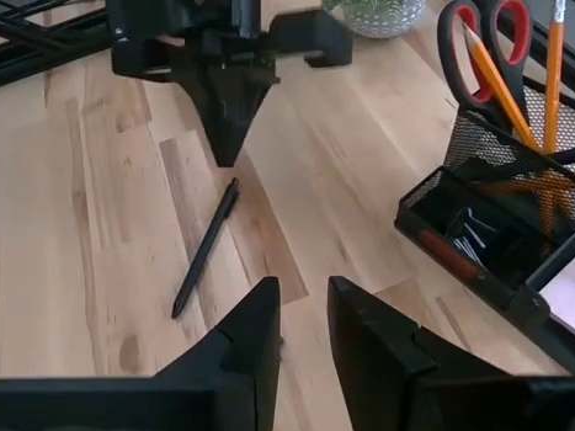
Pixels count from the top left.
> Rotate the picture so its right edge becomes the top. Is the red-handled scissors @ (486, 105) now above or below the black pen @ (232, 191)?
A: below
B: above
B
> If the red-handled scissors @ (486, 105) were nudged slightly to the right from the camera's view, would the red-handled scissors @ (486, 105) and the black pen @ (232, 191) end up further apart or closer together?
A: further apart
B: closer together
A
